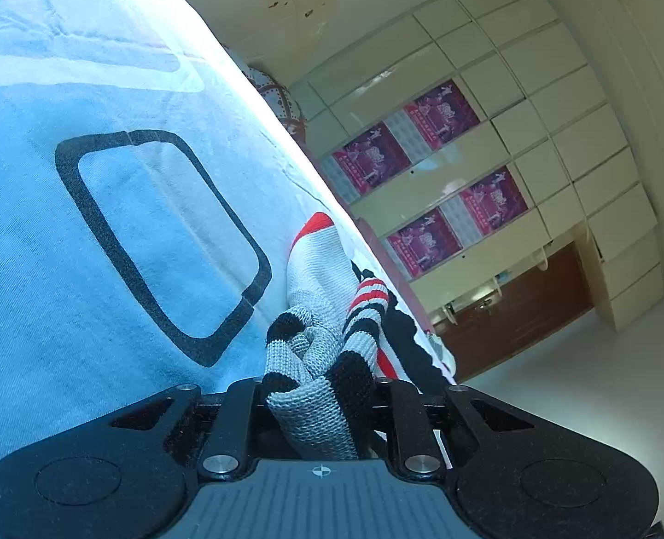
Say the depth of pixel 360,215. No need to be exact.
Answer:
9 feet
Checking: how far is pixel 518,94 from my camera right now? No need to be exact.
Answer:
7 feet
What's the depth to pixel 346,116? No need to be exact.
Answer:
8 feet
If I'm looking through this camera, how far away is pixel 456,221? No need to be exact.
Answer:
8 feet
